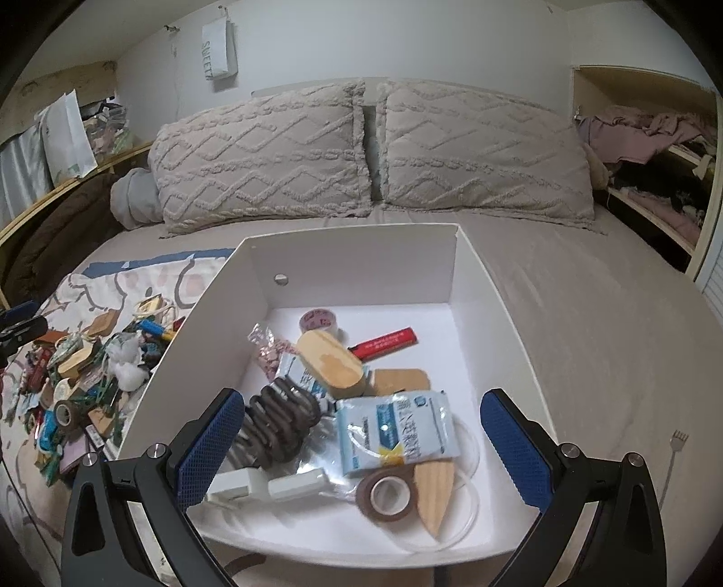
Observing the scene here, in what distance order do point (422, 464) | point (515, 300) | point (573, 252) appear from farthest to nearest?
point (573, 252) > point (515, 300) > point (422, 464)

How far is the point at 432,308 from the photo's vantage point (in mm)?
357

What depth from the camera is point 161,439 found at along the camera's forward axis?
5.89 inches

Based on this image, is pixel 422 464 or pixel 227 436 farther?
pixel 422 464

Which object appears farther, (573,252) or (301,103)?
(301,103)

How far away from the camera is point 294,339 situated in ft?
1.09

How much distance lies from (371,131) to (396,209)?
0.23m

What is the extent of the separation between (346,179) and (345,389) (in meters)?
0.57

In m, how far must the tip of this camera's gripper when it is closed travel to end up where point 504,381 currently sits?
0.12

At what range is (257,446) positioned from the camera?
7.27 inches

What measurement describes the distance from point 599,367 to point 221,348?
45.8 centimetres

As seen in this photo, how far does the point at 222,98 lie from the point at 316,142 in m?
0.72

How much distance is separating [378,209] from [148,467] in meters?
0.71

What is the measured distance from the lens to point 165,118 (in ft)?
2.71

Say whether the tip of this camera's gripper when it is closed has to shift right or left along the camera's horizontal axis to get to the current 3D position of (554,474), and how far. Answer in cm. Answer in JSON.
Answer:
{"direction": "right", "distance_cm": 5.1}

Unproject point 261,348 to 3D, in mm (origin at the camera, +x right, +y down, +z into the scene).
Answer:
(-116, 43, 298)

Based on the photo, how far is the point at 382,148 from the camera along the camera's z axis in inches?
24.22

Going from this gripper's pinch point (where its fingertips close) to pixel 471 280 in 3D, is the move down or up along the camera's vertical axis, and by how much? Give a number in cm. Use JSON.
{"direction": "up", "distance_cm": 6.7}

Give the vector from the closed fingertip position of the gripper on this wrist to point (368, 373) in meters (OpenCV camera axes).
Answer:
(0.003, 0.027, 0.150)

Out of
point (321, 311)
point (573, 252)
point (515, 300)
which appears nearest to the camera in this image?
point (321, 311)

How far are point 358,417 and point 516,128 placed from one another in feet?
2.62

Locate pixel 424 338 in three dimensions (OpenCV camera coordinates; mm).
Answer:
(70, 33, 319)

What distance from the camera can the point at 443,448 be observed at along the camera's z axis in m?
0.19

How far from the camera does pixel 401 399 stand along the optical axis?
225 mm

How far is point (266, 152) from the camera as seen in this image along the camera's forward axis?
1.967 ft

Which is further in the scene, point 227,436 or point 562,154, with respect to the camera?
point 562,154

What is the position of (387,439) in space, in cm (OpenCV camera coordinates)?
(1.8, 9.9, 19.9)
